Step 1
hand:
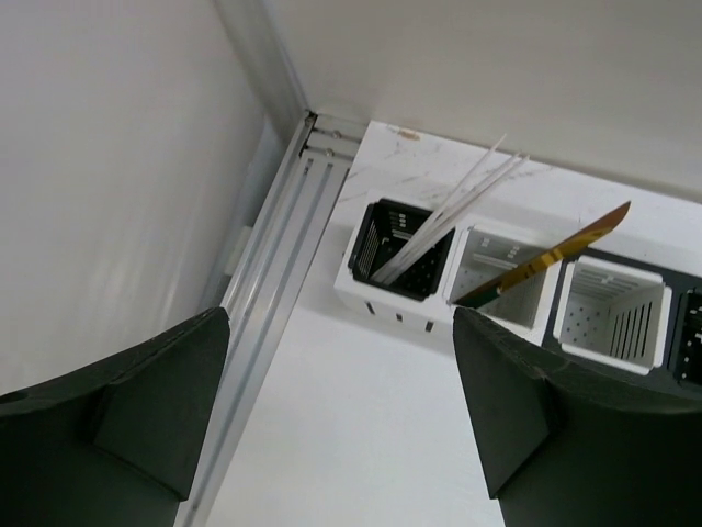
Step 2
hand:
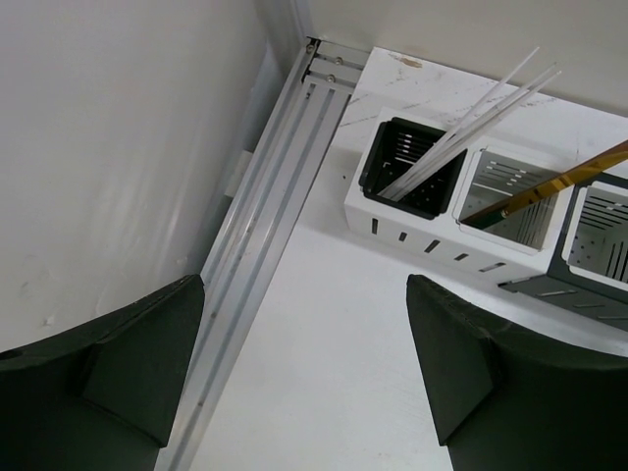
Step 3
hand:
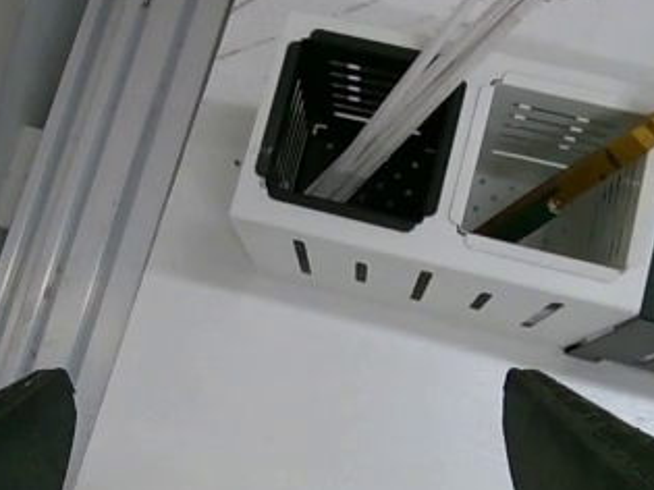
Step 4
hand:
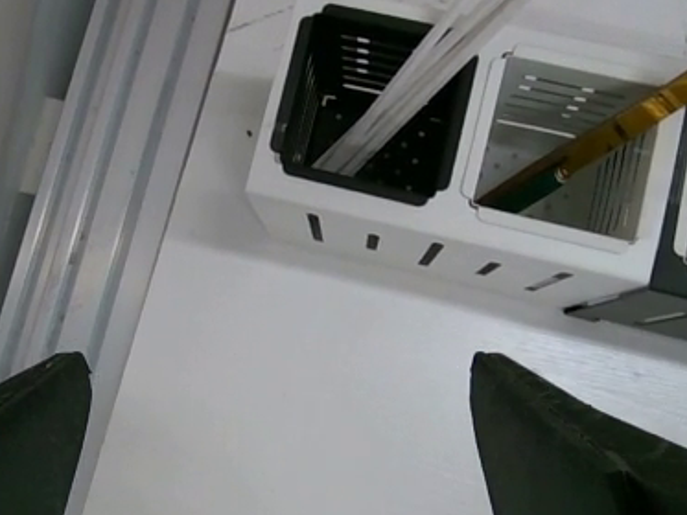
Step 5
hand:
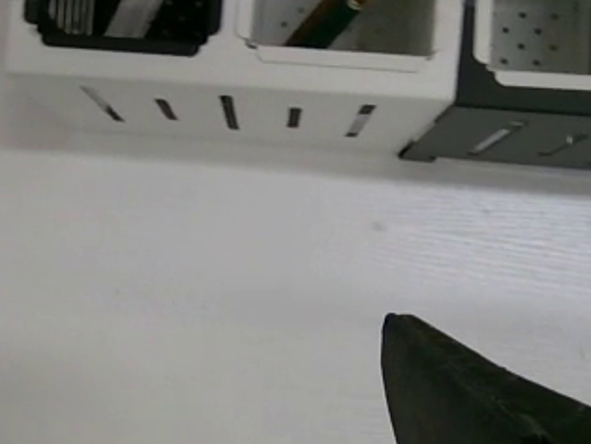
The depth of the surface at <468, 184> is 43 centimeters.
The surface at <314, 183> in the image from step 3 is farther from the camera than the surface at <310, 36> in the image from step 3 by 6 centimeters.
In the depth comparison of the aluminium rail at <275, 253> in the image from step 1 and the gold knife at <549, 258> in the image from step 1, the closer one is the gold knife.
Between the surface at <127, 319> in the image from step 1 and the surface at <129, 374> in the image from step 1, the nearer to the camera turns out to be the surface at <129, 374> in the image from step 1.
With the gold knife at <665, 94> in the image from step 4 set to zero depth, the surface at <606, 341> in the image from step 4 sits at 12 centimeters.
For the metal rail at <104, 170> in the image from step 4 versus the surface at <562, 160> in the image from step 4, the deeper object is the metal rail at <104, 170> in the image from step 4.
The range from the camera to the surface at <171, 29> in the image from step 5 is 41 centimeters.
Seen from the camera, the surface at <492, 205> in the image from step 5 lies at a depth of 43 centimeters.
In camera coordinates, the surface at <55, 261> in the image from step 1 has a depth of 35 centimeters.
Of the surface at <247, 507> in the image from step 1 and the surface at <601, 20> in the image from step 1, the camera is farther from the surface at <247, 507> in the image from step 1.
